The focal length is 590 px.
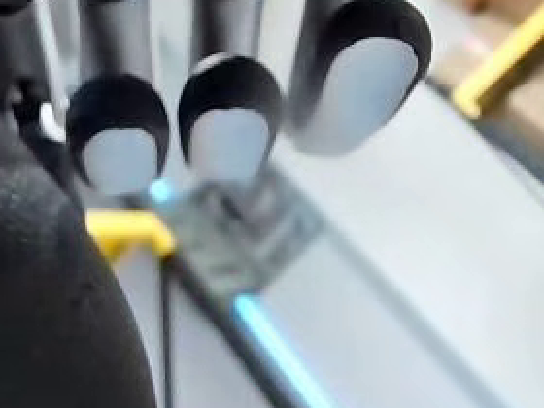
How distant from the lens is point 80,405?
0.079 meters

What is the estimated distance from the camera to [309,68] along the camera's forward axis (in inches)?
4.20

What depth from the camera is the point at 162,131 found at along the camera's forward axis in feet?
0.341

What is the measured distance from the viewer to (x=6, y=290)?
0.070 metres

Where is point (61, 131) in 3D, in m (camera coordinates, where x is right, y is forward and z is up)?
(-0.039, 0.104, 0.013)

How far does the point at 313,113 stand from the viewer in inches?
4.40

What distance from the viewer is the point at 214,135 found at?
0.111m

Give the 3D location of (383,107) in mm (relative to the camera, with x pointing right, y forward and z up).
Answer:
(19, 111, 17)

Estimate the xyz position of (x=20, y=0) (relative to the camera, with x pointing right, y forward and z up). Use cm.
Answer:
(-2.6, 5.7, 2.1)

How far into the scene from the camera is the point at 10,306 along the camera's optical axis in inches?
2.75

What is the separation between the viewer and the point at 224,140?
0.112 meters

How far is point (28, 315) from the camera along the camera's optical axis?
7.2 cm
